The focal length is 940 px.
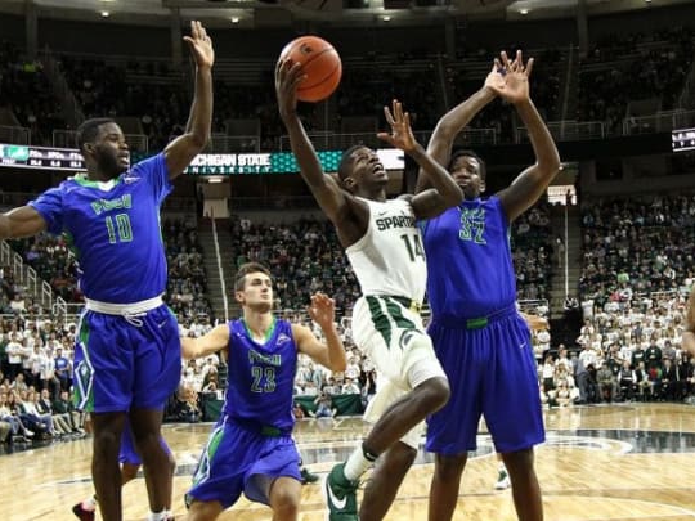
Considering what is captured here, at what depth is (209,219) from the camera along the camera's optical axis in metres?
35.4

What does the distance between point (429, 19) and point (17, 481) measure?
31.8m

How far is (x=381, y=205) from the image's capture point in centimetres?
514

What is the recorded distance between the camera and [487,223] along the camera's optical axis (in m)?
5.41

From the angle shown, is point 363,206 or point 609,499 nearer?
point 363,206

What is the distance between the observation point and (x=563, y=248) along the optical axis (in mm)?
32585

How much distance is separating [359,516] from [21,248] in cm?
2664

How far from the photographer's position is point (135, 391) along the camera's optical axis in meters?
4.89

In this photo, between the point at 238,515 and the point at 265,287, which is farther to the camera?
the point at 238,515

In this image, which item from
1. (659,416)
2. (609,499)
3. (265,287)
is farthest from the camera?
(659,416)

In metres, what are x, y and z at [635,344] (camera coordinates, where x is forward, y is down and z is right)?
(23.04, 2.05, 7.06)

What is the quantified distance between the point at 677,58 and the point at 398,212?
3378 cm

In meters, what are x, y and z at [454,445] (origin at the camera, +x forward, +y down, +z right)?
(5.05, 0.99, 0.58)

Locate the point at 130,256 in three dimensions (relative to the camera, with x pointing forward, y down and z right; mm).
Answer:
(4948, -20, -1139)

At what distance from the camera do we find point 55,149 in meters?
30.6

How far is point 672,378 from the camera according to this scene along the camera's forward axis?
863 inches

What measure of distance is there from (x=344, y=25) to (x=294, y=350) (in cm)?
3508

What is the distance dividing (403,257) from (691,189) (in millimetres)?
31911

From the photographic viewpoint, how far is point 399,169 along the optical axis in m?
33.4

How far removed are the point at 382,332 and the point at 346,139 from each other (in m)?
29.8

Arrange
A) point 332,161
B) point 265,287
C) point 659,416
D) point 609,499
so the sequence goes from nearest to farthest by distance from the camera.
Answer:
point 265,287 → point 609,499 → point 659,416 → point 332,161

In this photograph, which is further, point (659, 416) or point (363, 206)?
point (659, 416)

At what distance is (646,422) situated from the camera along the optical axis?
16.1 m
